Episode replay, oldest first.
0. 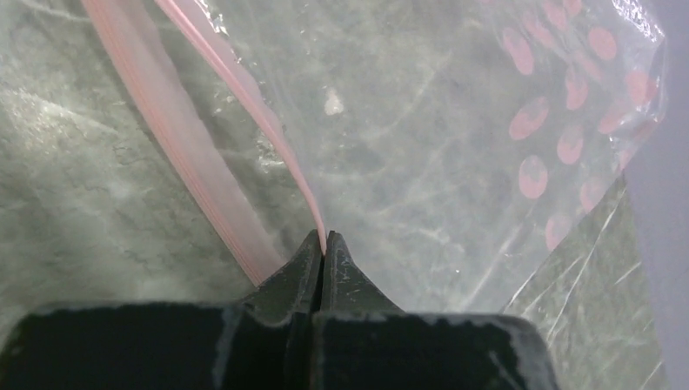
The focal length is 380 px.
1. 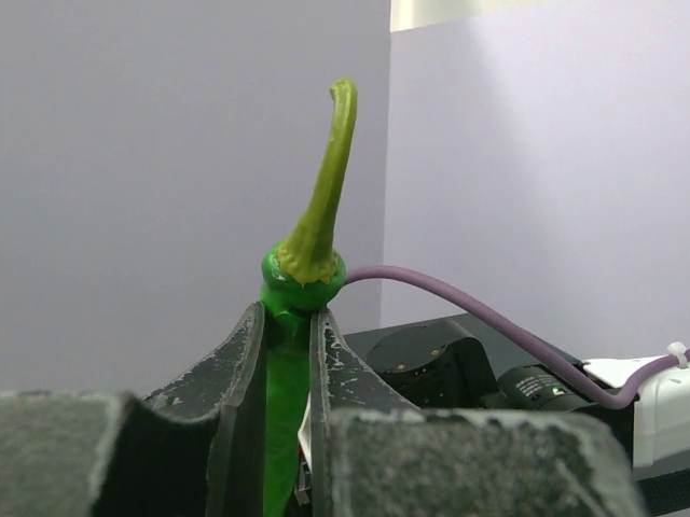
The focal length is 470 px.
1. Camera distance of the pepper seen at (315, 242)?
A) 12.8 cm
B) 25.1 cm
A
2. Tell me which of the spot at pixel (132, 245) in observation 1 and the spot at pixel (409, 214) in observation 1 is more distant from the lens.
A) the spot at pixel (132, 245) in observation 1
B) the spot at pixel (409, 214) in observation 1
B
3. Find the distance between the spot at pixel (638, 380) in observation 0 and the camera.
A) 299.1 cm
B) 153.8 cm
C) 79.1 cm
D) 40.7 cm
D
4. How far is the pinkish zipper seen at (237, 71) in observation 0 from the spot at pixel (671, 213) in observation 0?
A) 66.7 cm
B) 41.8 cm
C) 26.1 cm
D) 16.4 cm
B
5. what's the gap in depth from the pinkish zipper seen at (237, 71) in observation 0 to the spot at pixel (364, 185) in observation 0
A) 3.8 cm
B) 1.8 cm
A
